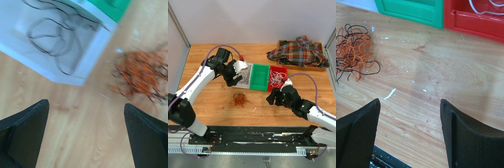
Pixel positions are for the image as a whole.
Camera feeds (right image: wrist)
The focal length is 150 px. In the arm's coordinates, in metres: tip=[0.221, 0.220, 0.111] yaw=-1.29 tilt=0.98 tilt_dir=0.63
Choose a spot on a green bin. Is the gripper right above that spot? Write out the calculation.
Green bin: pixel (413, 10)
Going straight down, the gripper lands at: (441, 97)
Offset right in the picture: about -0.026 m
Offset up in the picture: about 0.123 m
Picture right, in the arm's axes = (cos(yaw), sin(yaw)) = (cos(-1.29), sin(-1.29)) = (0.277, -0.961)
Picture up, in the arm's axes = (-sin(yaw), cos(yaw)) = (0.961, 0.277)
Move = offset right * picture right + offset up * picture up = -0.026 * (0.277, -0.961) + 0.123 * (0.961, 0.277) = (0.111, 0.059) m
Target = tip + move = (0.221, 0.220) + (0.111, 0.059) = (0.332, 0.279) m
Distance to move = sqrt(0.111^2 + 0.059^2) = 0.126 m
Lined up (within 0.02 m)? 0.126 >= 0.02, so no
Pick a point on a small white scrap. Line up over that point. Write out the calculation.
Small white scrap: pixel (390, 94)
Going straight down, the gripper lands at: (441, 97)
Offset right in the picture: about -0.099 m
Offset up in the picture: about 0.003 m
Picture right, in the arm's axes = (cos(yaw), sin(yaw)) = (cos(-1.29), sin(-1.29)) = (0.277, -0.961)
Picture up, in the arm's axes = (-sin(yaw), cos(yaw)) = (0.961, 0.277)
Move = offset right * picture right + offset up * picture up = -0.099 * (0.277, -0.961) + 0.003 * (0.961, 0.277) = (-0.025, 0.096) m
Target = tip + move = (0.221, 0.220) + (-0.025, 0.096) = (0.196, 0.316) m
Distance to move = sqrt((-0.025)^2 + 0.096^2) = 0.099 m
Lined up already (within 0.02 m)? 0.099 >= 0.02, so no
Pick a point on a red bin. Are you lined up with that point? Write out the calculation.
Red bin: pixel (497, 24)
Going straight down, the gripper lands at: (441, 97)
Offset right in the picture: about 0.079 m
Offset up in the picture: about 0.083 m
Picture right, in the arm's axes = (cos(yaw), sin(yaw)) = (cos(-1.29), sin(-1.29)) = (0.277, -0.961)
Picture up, in the arm's axes = (-sin(yaw), cos(yaw)) = (0.961, 0.277)
Move = offset right * picture right + offset up * picture up = 0.079 * (0.277, -0.961) + 0.083 * (0.961, 0.277) = (0.102, -0.053) m
Target = tip + move = (0.221, 0.220) + (0.102, -0.053) = (0.323, 0.167) m
Distance to move = sqrt(0.102^2 + (-0.053)^2) = 0.115 m
Lined up (within 0.02 m)? 0.115 >= 0.02, so no
